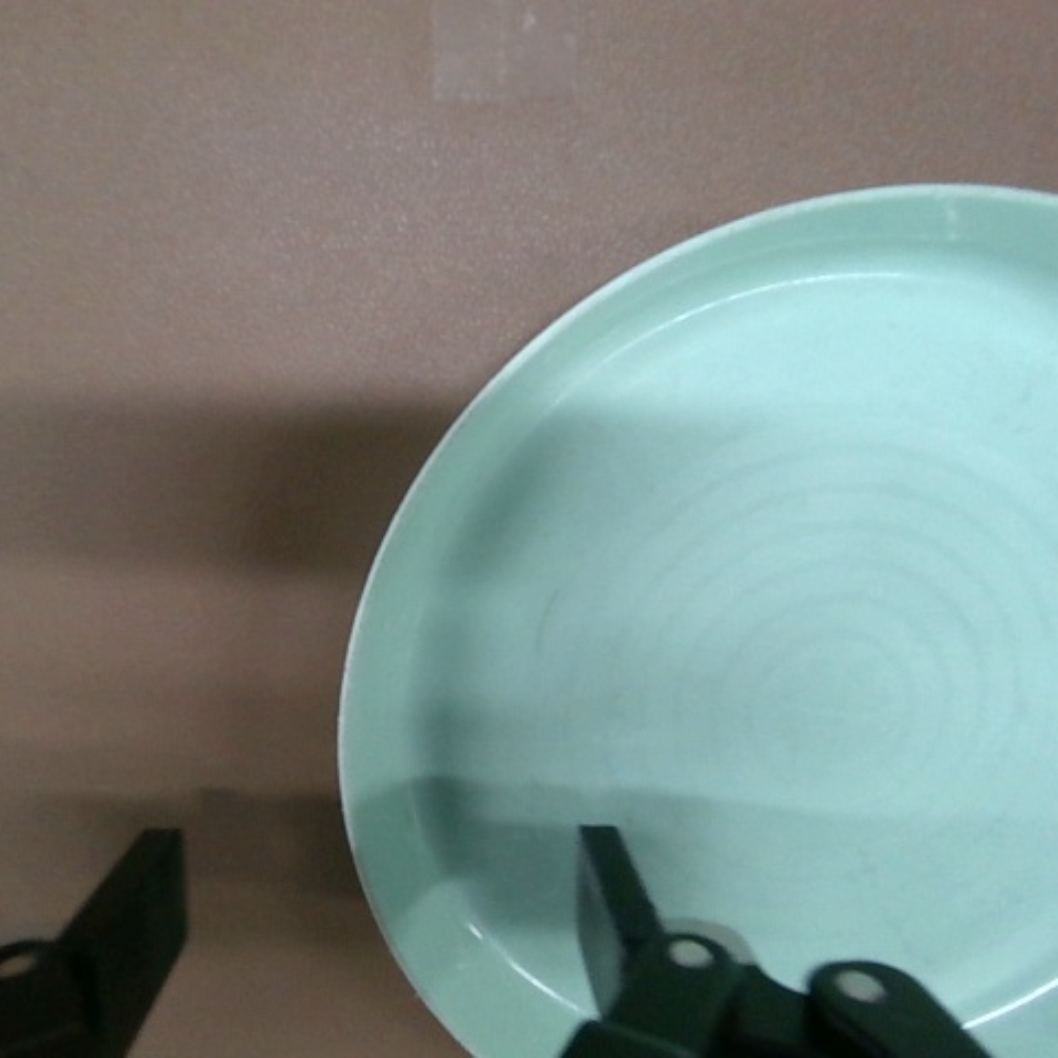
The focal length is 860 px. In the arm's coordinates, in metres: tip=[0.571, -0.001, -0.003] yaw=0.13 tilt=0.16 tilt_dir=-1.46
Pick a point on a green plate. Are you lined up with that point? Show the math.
Green plate: at (776, 640)
Spot straight below the gripper: (378, 861)
Gap right in the image ~ 0.074 m
Gap up in the image ~ 0.043 m
Image right, in the arm's axes = (cos(yaw), sin(yaw)) = (cos(0.13), sin(0.13)) = (0.992, 0.130)
Image up, in the arm's axes = (-sin(yaw), cos(yaw)) = (-0.130, 0.992)
Move = gap right * image right + gap up * image up = 0.074 * (0.992, 0.130) + 0.043 * (-0.130, 0.992) = (0.068, 0.052) m
New position = tip + move = (0.571, -0.001) + (0.068, 0.052) = (0.639, 0.051) m
Distance to move = sqrt(0.068**2 + 0.052**2) = 0.086 m
Lined up (within 0.02 m)? 0.086 >= 0.02, so no
